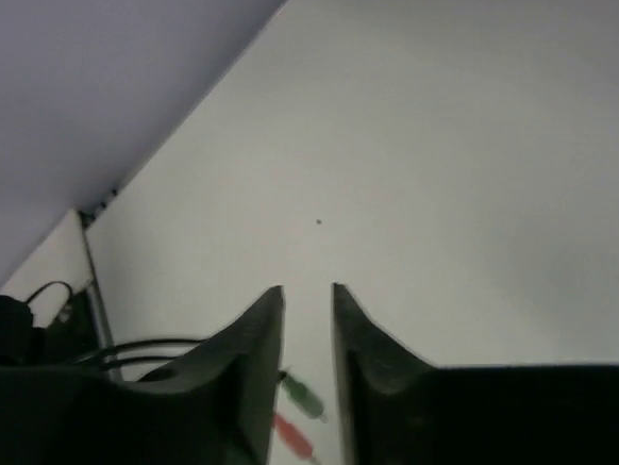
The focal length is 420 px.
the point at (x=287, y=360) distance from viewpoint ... 379 millimeters.
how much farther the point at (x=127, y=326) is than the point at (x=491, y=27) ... 132 millimeters.
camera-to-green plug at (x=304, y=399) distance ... 355 millimeters.
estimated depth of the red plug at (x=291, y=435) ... 348 millimeters.
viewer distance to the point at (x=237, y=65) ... 621 millimeters.
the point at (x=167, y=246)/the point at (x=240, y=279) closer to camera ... The point at (x=240, y=279).
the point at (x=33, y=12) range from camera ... 543 millimeters.
